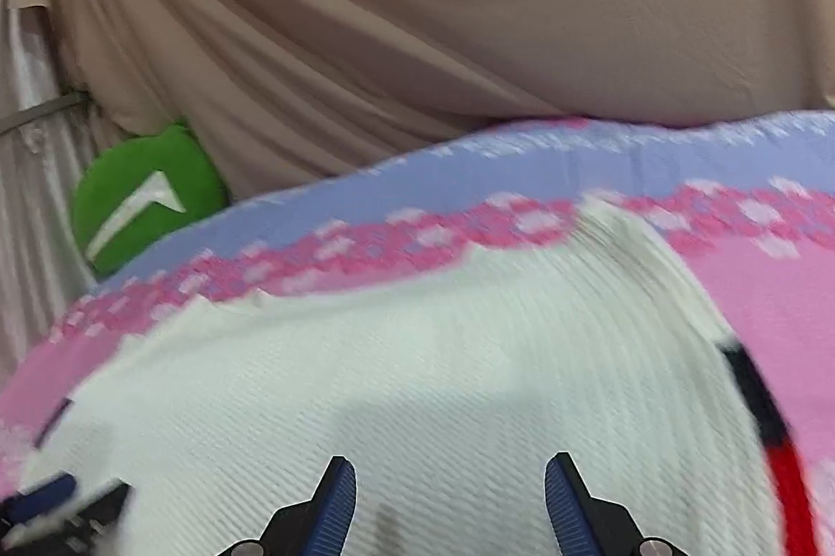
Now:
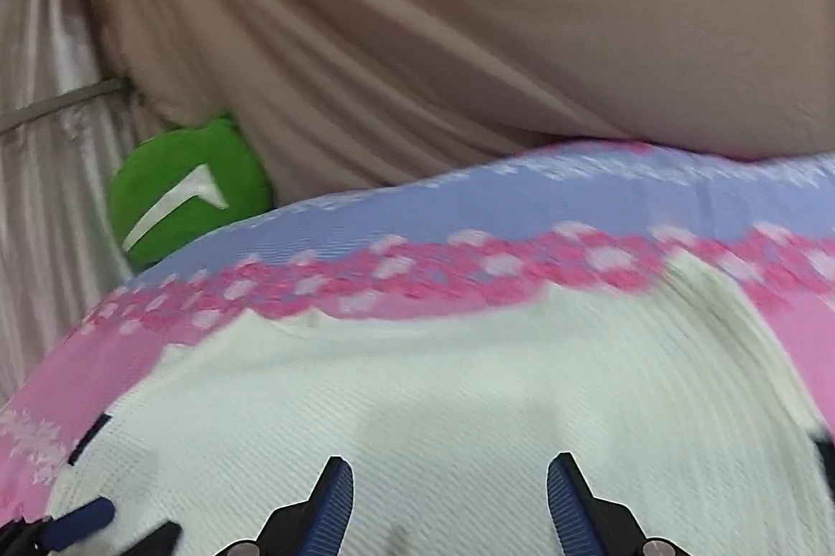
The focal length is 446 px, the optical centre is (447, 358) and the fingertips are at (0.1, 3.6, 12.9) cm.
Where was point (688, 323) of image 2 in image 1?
[599, 263]
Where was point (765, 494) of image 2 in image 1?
[672, 406]
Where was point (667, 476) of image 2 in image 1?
[570, 401]
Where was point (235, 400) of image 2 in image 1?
[182, 370]
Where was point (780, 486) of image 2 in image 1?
[688, 398]
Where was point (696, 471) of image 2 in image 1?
[599, 392]
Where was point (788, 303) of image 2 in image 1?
[715, 247]
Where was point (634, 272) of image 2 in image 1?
[559, 231]
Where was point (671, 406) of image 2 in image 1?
[576, 337]
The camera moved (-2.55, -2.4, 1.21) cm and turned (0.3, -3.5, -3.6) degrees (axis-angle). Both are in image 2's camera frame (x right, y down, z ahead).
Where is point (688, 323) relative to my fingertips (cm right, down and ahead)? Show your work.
Match in image 1: (599, 263)
Lens distortion: too large to triangulate
Estimated depth ≈ 19.2 cm
Right of the camera ≈ 11.6 cm
Down from the camera ≈ -1.7 cm
From the fingertips = (right, down, depth) − fingertips = (11.6, -1.7, 19.2) − (0.1, 3.6, 12.9) = (11.5, -5.3, 6.3) cm
Between the fingers? no
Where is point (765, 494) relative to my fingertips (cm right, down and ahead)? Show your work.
Match in image 1: (672, 406)
Lens distortion: too large to triangulate
Estimated depth ≈ 11.6 cm
Right of the camera ≈ 10.7 cm
Down from the camera ≈ 4.5 cm
From the fingertips = (right, down, depth) − fingertips = (10.7, 4.5, 11.6) − (0.1, 3.6, 12.9) = (10.6, 0.9, -1.3) cm
Between the fingers? no
